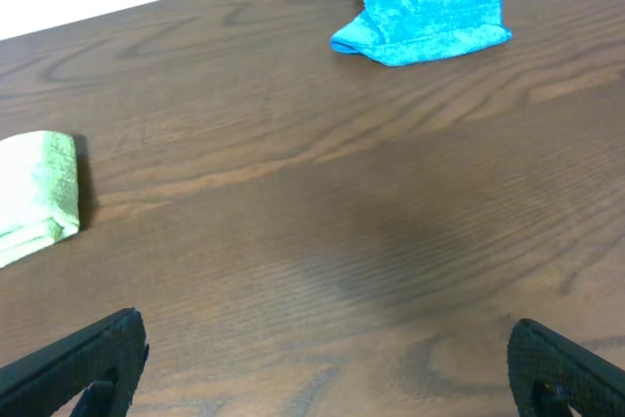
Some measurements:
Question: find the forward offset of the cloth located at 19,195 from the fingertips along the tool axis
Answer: 22.0 cm along the approach axis.

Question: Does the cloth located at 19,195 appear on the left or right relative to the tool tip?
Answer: Left for the cloth located at 19,195.

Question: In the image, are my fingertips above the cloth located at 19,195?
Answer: No.

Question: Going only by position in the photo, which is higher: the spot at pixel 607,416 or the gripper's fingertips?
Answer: The gripper's fingertips are higher in the photo.

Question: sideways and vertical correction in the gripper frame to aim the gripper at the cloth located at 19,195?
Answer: Go 26.4 cm left and 5.2 cm down.

